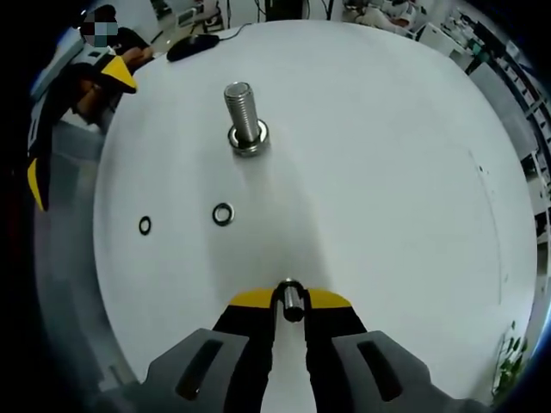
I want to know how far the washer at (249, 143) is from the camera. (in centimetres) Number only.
14.2

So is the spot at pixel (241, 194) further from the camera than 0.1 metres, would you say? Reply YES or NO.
YES

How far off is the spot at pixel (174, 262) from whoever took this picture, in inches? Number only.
5.3

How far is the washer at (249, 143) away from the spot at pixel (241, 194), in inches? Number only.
1.7

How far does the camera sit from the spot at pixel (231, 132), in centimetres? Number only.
14.5

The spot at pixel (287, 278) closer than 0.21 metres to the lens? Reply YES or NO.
YES

